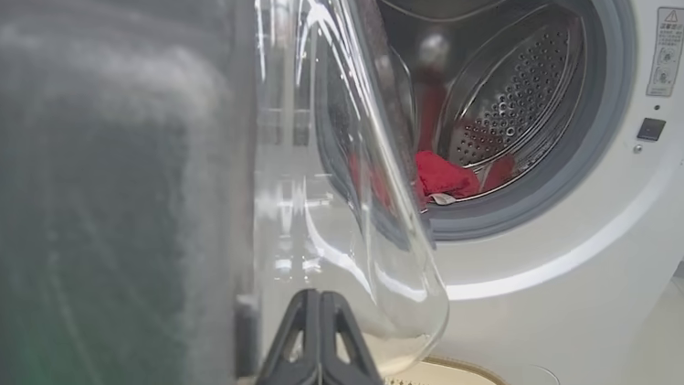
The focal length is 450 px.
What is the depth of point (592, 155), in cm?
44.4
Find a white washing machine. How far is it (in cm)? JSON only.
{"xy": [637, 30], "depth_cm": 38.7}
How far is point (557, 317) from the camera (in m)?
0.536
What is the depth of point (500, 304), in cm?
53.4
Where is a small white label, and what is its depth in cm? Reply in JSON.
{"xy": [674, 15], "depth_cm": 37.1}
